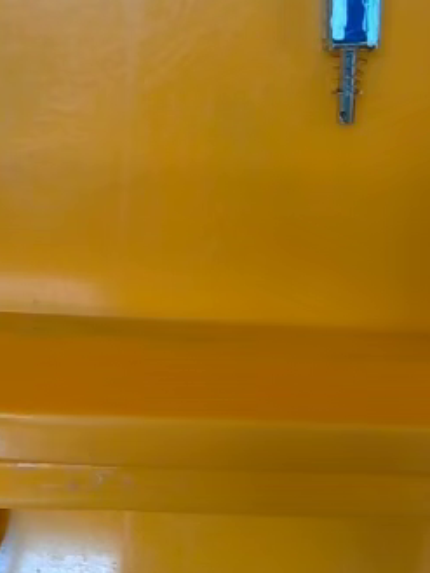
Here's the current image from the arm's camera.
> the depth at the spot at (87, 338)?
22.9 cm
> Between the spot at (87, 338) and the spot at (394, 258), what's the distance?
11.0 cm
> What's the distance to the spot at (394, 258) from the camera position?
24.1 cm
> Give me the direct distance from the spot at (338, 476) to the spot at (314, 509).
1.2 cm
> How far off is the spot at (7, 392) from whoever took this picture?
19.0 cm
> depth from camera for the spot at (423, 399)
20.4 cm
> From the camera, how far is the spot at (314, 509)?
19.4 cm
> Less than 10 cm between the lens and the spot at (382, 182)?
No
